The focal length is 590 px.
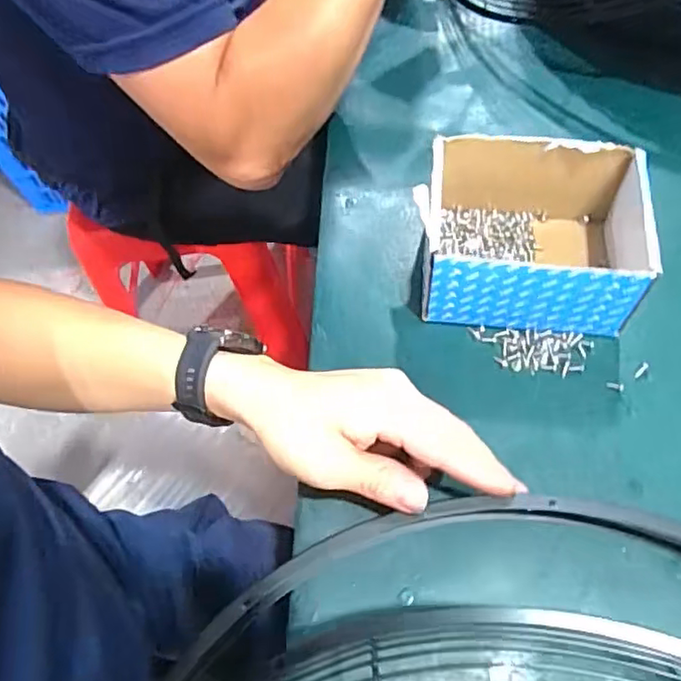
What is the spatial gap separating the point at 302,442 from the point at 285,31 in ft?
1.063

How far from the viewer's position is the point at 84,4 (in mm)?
416

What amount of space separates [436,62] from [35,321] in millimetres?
412

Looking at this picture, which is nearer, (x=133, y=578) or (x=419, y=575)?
(x=419, y=575)

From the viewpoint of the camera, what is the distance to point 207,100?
1.490 feet

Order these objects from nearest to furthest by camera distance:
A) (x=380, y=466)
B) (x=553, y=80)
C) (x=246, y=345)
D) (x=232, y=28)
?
(x=380, y=466) < (x=246, y=345) < (x=232, y=28) < (x=553, y=80)

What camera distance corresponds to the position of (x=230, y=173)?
497 millimetres

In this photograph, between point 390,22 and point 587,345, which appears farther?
point 390,22

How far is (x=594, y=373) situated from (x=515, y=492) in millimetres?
110

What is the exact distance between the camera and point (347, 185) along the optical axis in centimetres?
47.2

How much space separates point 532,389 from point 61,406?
1.021 feet

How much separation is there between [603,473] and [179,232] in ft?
2.112

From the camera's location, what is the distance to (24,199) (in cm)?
146.9

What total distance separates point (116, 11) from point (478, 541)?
428 millimetres

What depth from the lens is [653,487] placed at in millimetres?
348

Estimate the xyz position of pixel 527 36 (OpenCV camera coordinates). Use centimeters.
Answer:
(17.2, -28.0, 54.2)

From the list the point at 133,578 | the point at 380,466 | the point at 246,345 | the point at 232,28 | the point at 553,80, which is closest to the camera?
the point at 380,466

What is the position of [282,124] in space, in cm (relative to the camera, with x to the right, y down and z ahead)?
(-4.6, -17.1, 46.6)

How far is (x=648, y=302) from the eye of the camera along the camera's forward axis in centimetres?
40.3

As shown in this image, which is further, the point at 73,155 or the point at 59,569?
the point at 73,155

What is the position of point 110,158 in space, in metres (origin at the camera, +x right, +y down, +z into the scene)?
(-0.279, -0.220, 0.714)

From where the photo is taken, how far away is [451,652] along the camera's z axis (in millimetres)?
315

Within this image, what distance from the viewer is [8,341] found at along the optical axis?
371 millimetres
